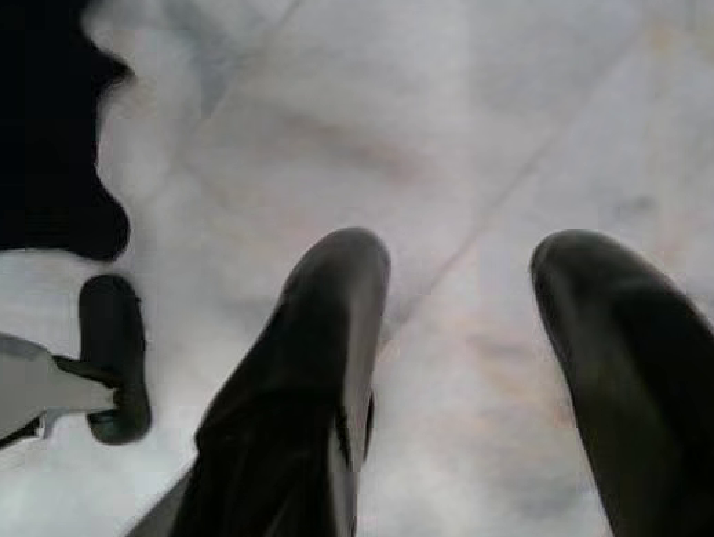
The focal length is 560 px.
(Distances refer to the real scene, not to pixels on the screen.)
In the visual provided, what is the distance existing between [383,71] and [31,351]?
1.439ft

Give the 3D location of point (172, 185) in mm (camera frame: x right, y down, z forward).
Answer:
(-210, -95, 642)

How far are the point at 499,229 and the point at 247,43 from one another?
0.352 m

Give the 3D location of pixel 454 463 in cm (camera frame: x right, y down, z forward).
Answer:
(11.0, 21.9, 62.6)

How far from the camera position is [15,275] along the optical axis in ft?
2.172

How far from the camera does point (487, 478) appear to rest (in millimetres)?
623

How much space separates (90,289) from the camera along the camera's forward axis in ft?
1.815

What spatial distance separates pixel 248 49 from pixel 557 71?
345mm

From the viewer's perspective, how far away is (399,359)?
0.627 metres

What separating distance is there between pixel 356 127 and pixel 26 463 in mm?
551

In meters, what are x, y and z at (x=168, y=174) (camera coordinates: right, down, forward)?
(-0.214, -0.107, 0.642)

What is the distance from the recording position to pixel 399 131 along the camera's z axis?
2.028ft

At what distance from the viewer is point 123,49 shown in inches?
25.29

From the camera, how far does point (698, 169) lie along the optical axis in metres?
0.595

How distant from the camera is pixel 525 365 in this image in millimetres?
616

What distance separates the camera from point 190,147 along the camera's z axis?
639mm

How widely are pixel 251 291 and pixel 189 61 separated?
271mm

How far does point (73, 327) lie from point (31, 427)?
9.22 inches
